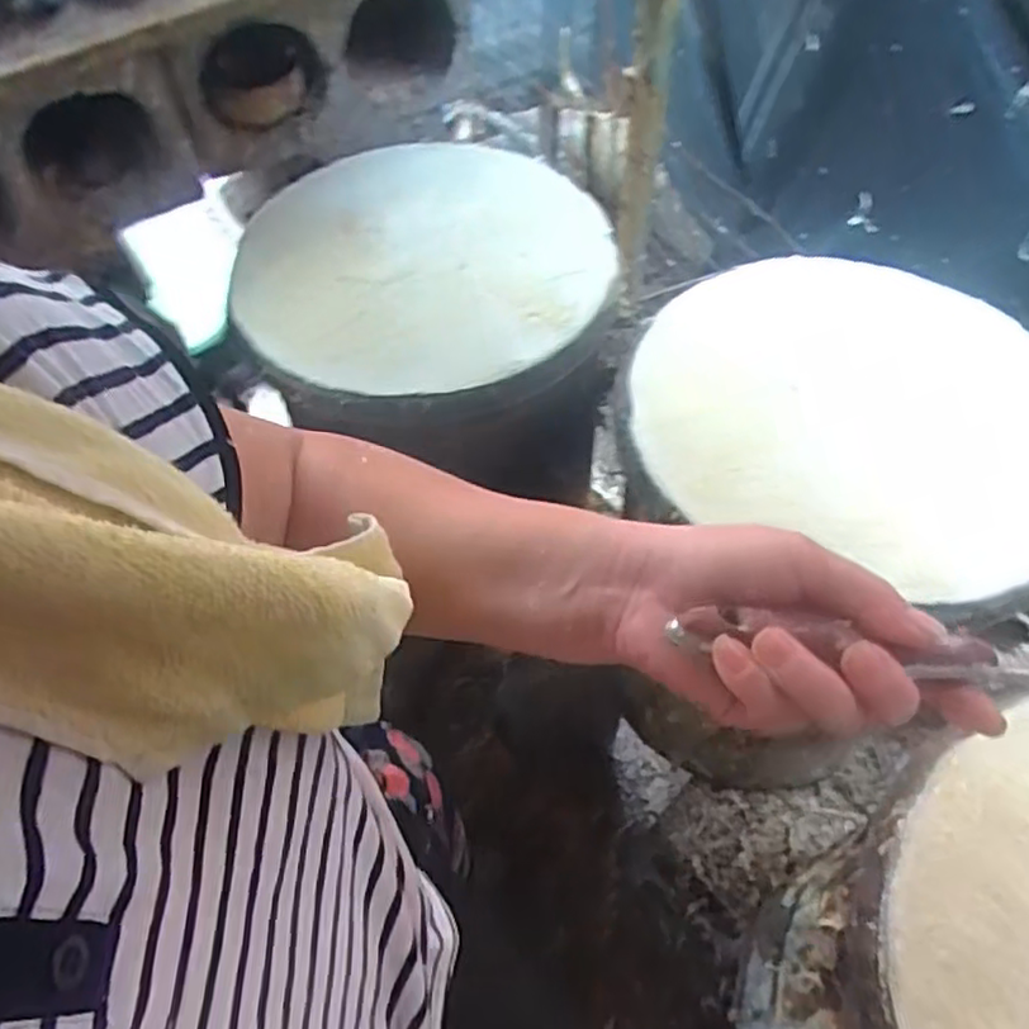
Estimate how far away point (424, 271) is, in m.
0.806
